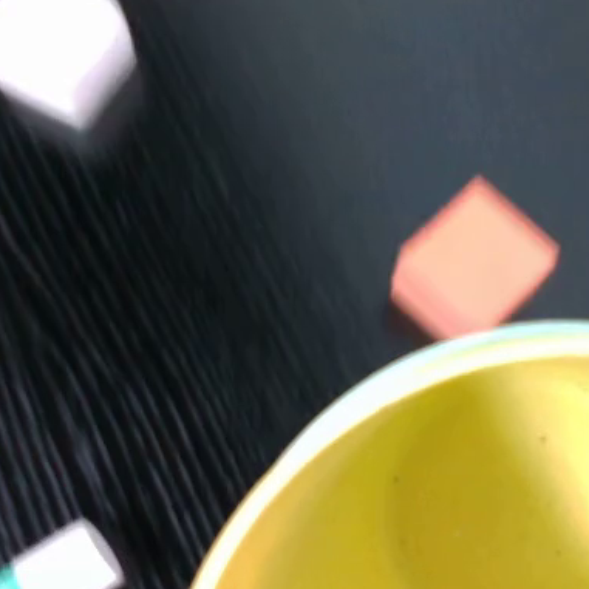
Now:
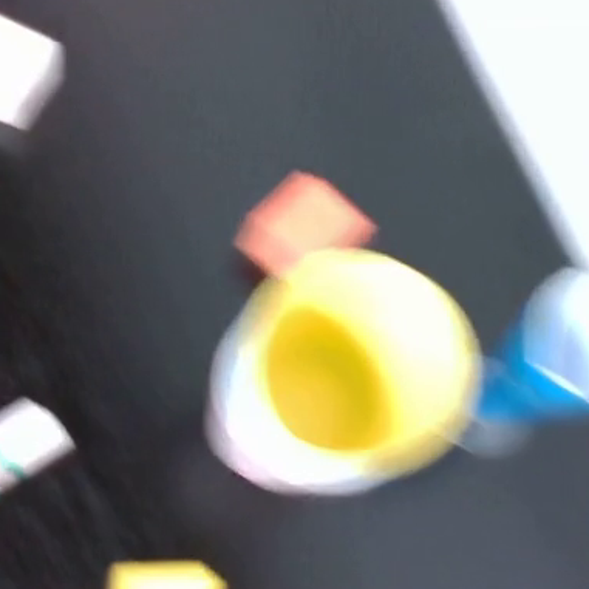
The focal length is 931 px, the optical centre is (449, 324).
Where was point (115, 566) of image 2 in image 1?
out of view
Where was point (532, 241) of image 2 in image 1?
out of view
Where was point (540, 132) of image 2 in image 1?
out of view
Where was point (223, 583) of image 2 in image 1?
out of view
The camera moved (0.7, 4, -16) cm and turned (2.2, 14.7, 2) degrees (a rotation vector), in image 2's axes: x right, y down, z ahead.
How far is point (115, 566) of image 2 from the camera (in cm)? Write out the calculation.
Same point in image 1: out of view, so can't triangulate
Estimated depth ≈ 41.5 cm
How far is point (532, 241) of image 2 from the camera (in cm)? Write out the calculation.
Same point in image 1: out of view, so can't triangulate
Estimated depth ≈ 55.9 cm
